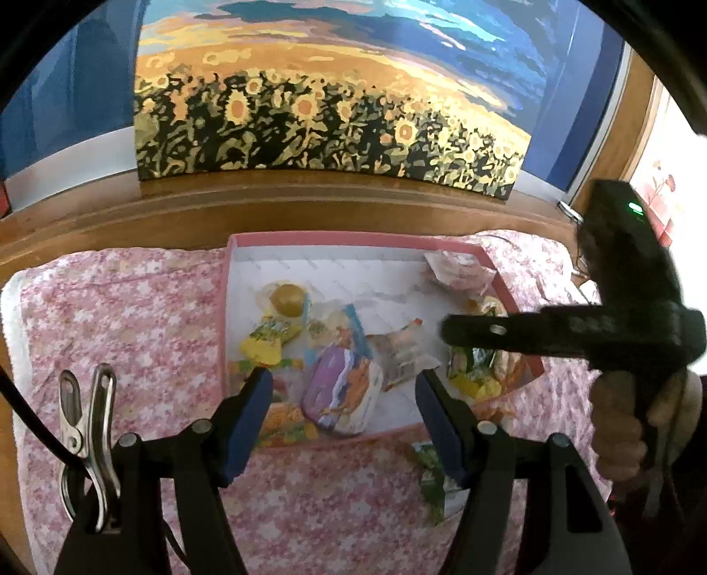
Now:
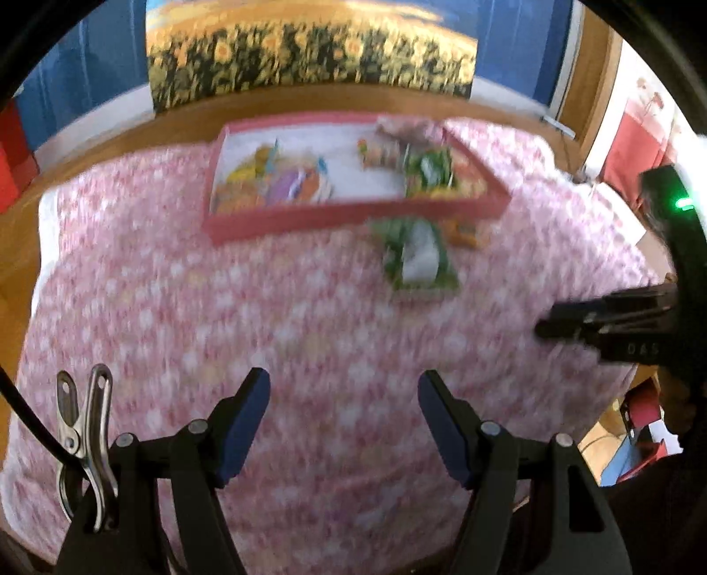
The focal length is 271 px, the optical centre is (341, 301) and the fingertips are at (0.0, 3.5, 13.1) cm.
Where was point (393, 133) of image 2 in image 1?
[444, 286]
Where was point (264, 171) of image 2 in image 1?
[293, 347]
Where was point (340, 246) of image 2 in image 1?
[382, 464]
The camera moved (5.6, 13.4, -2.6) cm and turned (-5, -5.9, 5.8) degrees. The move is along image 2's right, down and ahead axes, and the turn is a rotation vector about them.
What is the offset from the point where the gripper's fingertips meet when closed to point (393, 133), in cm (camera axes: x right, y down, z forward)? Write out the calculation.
Same point in image 1: (444, 286)
Lens distortion: too large to triangulate
Depth by eye ~ 24.6 cm
Right of the camera ~ 5.6 cm
Down from the camera ~ -17.9 cm
Offset = (right, down, depth) - fingertips = (5.6, -17.9, 24.6) - (0.0, 3.5, 13.1) = (5.6, -21.4, 11.5) cm
Between the fingers? no
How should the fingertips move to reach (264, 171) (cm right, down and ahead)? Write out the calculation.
Same point in image 1: (293, 347)
Lens distortion: too large to triangulate
Depth by eye ~ 21.5 cm
Right of the camera ~ -6.9 cm
Down from the camera ~ -11.6 cm
Offset = (right, down, depth) - fingertips = (-6.9, -11.6, 21.5) - (0.0, 3.5, 13.1) = (-6.9, -15.1, 8.4) cm
Between the fingers? no
